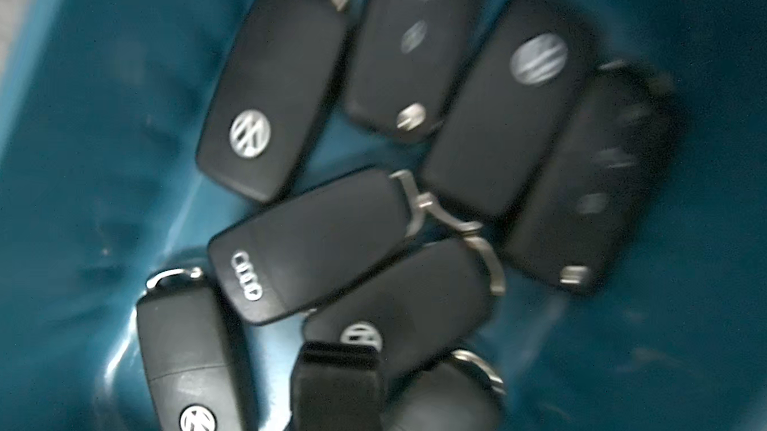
**Question:** In 'from the camera, the black VW key at <534, 64> is on the ___ of the silver-and-black car key at <196, 372>', which option is incorrect, right or left?
**Answer:** Left

**Question:** A point further along the ray from the black VW key at <534, 64> past the chrome-rimmed car key at <302, 249> lies on which side of the chrome-rimmed car key at <302, 249>, right or left?
**Answer:** Left

**Question:** Ranked by vertical place in the image, with rank 1 nearest the top edge, which of the silver-and-black car key at <196, 372> or the black VW key at <534, 64> has the lower-numbered rank?
**Answer:** The black VW key

